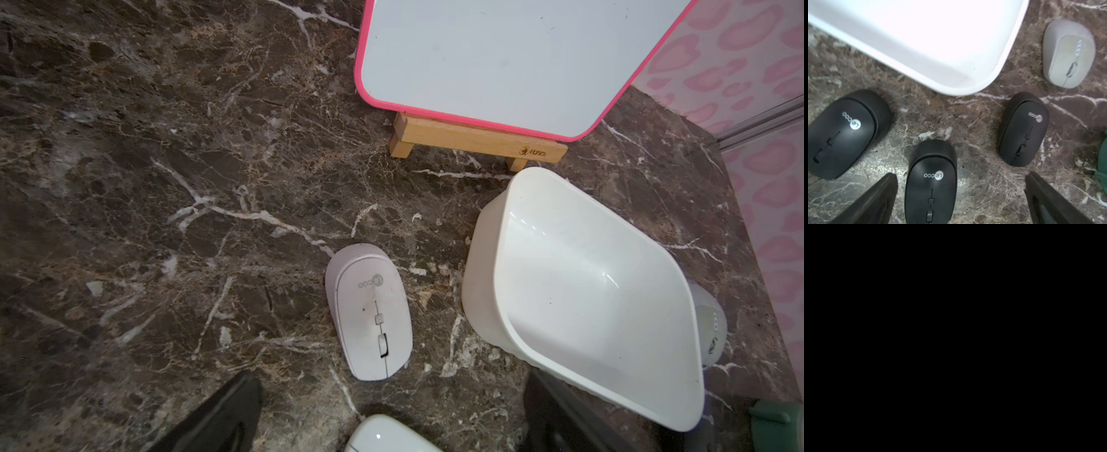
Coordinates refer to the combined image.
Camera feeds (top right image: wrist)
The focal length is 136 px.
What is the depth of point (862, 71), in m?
0.171
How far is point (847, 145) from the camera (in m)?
0.137
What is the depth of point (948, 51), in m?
0.191
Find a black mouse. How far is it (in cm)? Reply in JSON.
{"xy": [932, 181], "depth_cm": 14.6}
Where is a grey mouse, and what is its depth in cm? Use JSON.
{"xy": [1068, 53], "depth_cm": 19.0}
